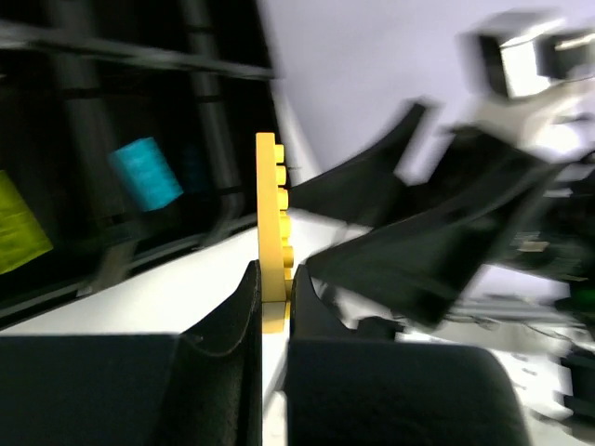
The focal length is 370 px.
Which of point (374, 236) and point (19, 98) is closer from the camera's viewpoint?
point (374, 236)

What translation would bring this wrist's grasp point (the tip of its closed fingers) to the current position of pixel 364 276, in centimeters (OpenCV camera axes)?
(3.9, 0.7, 2.7)

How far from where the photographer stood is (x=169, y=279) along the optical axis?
0.389m

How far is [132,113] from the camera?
364 millimetres

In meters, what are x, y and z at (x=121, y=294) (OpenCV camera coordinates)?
(-0.165, 0.065, 0.342)

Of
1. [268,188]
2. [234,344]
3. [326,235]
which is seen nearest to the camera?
[234,344]

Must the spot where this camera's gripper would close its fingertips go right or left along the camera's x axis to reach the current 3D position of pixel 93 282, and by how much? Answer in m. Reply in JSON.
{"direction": "left", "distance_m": 0.151}

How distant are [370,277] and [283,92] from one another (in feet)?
1.605

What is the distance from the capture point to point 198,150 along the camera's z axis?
1.168ft

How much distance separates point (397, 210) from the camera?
24.4cm

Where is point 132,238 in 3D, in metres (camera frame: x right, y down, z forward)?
(-0.125, 0.010, 0.277)

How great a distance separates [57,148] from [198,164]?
0.419ft

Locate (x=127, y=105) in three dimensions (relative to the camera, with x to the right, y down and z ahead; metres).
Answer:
(-0.169, -0.120, 0.361)

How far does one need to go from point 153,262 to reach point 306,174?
0.368 metres

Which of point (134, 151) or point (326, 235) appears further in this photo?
point (326, 235)

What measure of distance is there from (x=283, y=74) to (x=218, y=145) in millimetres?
274

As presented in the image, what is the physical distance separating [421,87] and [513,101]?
358 mm

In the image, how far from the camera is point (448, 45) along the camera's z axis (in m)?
0.467

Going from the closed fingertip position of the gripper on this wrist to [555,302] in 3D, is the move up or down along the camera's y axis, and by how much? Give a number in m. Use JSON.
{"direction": "down", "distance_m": 0.037}

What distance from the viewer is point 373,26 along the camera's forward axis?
0.481 meters

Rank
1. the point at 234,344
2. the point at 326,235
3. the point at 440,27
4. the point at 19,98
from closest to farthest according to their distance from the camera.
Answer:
the point at 234,344 → the point at 19,98 → the point at 440,27 → the point at 326,235

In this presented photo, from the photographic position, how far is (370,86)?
542 millimetres

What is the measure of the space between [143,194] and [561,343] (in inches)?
35.50

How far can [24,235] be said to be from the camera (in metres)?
0.263

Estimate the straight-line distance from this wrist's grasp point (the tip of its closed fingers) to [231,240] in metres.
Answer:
0.332

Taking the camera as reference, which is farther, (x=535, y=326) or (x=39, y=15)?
(x=535, y=326)

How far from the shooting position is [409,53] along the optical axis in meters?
0.490
